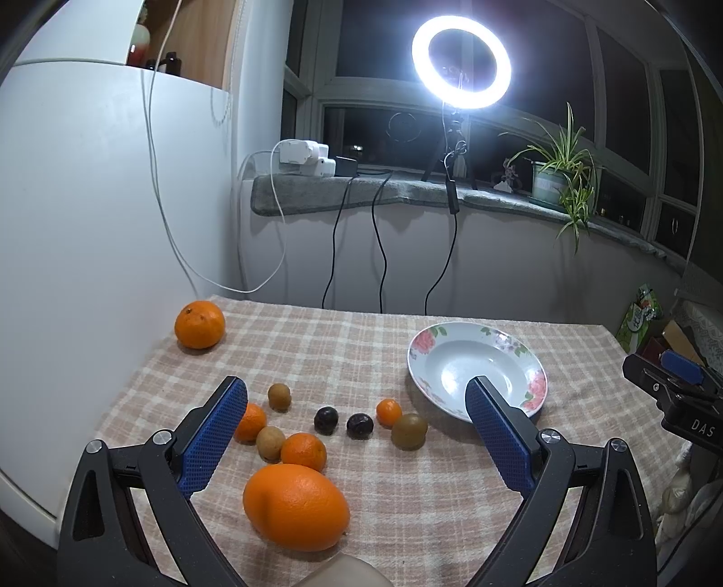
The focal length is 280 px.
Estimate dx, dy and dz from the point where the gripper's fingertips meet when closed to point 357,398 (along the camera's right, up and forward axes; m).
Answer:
(0.001, -0.071, 0.155)

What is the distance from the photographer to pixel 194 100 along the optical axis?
304mm

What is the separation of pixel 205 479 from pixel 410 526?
17.4cm

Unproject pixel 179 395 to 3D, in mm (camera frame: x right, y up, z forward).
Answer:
(-200, -108, 255)

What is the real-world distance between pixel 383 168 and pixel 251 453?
1.271 metres

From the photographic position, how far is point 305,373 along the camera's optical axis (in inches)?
12.30

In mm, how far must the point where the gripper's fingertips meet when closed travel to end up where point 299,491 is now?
90

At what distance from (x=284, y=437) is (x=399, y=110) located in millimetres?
1305

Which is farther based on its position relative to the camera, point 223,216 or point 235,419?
point 223,216

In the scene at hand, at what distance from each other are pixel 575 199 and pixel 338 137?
41.74 inches

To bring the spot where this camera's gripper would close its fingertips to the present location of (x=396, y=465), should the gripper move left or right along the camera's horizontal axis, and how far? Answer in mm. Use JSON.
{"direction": "right", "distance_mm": 36}

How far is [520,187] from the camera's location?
40.99 inches

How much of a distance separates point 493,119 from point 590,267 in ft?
2.857

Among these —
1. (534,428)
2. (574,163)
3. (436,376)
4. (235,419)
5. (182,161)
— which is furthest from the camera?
(574,163)

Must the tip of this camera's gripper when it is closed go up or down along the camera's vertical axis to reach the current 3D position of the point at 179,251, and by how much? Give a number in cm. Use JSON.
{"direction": "up", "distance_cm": 11.0}

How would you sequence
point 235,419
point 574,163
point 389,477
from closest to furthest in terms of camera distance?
1. point 235,419
2. point 389,477
3. point 574,163

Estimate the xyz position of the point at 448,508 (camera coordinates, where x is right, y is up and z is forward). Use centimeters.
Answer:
(7.5, -17.0, 17.0)

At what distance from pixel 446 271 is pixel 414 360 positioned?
0.340 meters

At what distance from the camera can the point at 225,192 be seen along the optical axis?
489 mm

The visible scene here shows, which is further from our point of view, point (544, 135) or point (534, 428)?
point (544, 135)

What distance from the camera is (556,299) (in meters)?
0.597

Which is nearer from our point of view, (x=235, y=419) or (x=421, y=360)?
(x=235, y=419)

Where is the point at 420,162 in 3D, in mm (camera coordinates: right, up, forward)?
(301, 653, 1180)

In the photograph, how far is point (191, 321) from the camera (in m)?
0.308

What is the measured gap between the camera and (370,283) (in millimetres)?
611

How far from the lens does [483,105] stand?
0.491 meters

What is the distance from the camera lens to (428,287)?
23.88 inches
